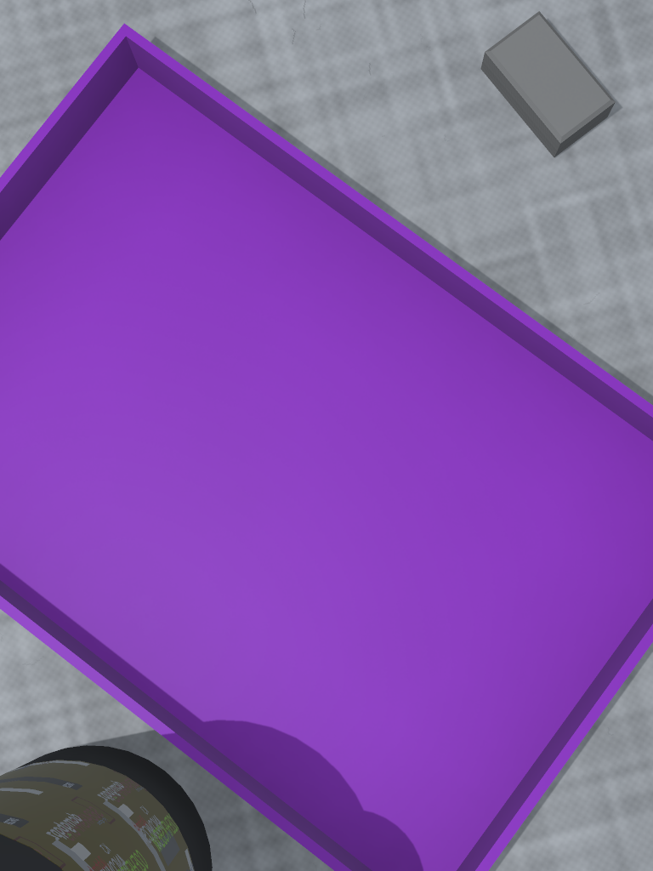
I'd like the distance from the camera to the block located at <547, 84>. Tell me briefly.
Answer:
About 418 mm.
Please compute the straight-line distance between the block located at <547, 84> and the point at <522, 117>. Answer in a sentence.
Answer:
I'd say 16 mm.
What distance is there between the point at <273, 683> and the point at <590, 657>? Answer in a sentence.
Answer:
My estimate is 98 mm.
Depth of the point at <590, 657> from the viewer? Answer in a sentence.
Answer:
I'd estimate 408 mm.
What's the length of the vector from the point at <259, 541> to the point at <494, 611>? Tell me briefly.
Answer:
About 76 mm, straight-line.
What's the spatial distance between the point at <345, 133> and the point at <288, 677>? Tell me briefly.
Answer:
About 176 mm.
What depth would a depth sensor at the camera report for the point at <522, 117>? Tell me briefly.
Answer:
Looks like 431 mm.
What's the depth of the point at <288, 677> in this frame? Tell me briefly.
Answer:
Depth: 409 mm.
